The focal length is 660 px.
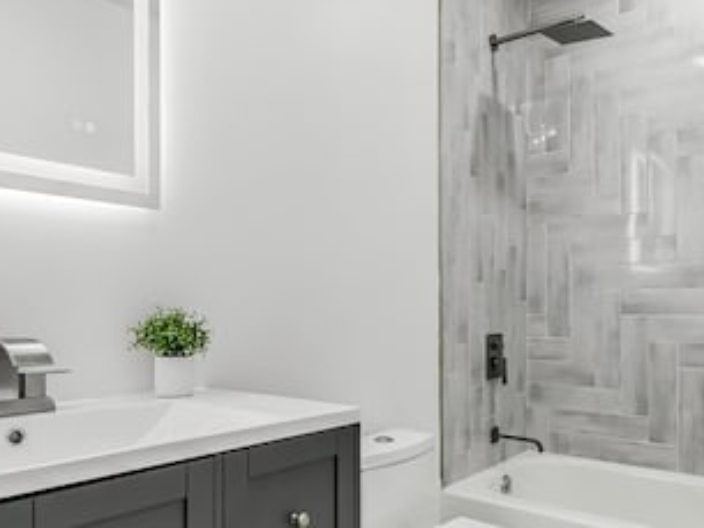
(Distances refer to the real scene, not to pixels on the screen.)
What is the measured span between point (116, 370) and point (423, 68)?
157cm

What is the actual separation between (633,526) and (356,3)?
73.3 inches

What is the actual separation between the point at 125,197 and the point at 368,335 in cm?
91

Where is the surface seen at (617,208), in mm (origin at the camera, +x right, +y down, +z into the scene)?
(1113, -222, 2820)

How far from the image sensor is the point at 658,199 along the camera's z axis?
2.73 metres

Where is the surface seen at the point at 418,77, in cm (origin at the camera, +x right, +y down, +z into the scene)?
(23, -65, 239)

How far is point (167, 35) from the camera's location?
156cm

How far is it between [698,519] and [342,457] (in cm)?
188

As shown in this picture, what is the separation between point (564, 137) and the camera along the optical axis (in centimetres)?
299

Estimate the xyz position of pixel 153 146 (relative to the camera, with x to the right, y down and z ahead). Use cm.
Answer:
(-44, -26, 149)

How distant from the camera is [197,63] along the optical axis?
1.62 meters

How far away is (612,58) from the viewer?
2.89m

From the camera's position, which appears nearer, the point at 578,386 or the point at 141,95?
the point at 141,95

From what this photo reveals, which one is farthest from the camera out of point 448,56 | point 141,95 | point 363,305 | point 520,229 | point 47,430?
point 520,229

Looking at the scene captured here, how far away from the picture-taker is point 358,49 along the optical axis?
214 centimetres

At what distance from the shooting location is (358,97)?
83.5 inches

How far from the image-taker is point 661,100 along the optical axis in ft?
9.01

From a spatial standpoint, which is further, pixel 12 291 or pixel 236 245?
pixel 236 245

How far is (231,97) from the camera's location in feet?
5.58

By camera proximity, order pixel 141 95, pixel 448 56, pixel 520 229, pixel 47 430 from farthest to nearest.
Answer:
pixel 520 229 → pixel 448 56 → pixel 141 95 → pixel 47 430

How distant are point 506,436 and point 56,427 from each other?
2046 millimetres

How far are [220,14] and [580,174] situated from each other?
182cm

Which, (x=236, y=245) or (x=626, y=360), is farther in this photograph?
(x=626, y=360)
